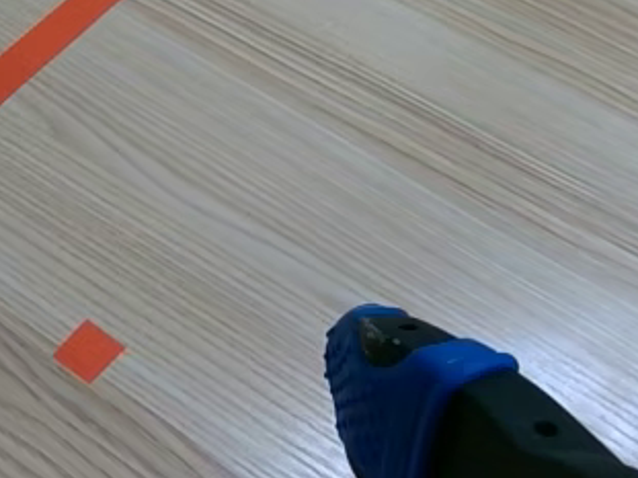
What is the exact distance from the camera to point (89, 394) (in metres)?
0.282

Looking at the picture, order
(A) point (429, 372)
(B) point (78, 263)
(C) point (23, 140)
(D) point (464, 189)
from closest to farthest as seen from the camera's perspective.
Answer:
(A) point (429, 372) → (B) point (78, 263) → (C) point (23, 140) → (D) point (464, 189)

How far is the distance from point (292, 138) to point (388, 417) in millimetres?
261

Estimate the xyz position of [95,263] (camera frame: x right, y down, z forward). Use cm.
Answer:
(-8.9, 0.9, 31.2)

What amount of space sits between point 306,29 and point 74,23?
0.112 meters

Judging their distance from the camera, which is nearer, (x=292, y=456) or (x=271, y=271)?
(x=292, y=456)

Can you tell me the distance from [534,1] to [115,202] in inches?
9.76

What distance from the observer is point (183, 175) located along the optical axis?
1.127 feet

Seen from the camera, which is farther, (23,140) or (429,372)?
(23,140)

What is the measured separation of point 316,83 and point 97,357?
0.561ft

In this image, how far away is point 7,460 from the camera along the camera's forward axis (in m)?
0.263

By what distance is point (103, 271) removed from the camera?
0.311 m

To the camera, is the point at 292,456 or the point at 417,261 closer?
the point at 292,456

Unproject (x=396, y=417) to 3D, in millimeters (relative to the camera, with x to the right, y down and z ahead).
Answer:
(11, 25, 113)

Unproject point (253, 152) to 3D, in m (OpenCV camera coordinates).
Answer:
(-0.029, -0.037, 0.357)

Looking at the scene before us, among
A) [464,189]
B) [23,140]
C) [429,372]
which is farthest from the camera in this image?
[464,189]

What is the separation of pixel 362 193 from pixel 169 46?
0.384ft

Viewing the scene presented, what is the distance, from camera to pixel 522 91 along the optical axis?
40.7 cm

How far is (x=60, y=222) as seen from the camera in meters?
0.319

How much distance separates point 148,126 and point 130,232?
0.057 meters

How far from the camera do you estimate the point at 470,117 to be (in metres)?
0.392

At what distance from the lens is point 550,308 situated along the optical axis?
342 mm

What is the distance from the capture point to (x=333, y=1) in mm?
418
